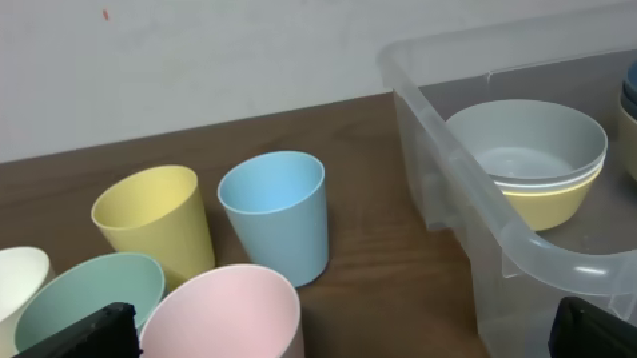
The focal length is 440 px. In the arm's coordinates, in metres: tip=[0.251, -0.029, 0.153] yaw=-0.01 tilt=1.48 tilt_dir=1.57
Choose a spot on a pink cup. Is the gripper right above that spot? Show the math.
Pink cup: pixel (227, 334)
Going straight down, the gripper lands: below the picture
Offset right in the picture ≈ -0.075 m
Offset up in the picture ≈ 0.097 m
Picture right, in the arm's axes = (cos(yaw), sin(yaw)) = (cos(-0.01), sin(-0.01)) = (1.000, -0.010)
Picture up, in the arm's axes = (-sin(yaw), cos(yaw)) = (0.010, 1.000)
Move = offset right · picture right + offset up · picture up = -0.075 · (1.000, -0.010) + 0.097 · (0.010, 1.000) = (-0.074, 0.098) m
New position = tip + move = (0.251, -0.029) + (-0.074, 0.098) = (0.177, 0.069) m
Distance to move = √((-0.074)² + 0.098²) = 0.123 m
Lined up (within 0.02 m)? 0.123 ≥ 0.02, so no
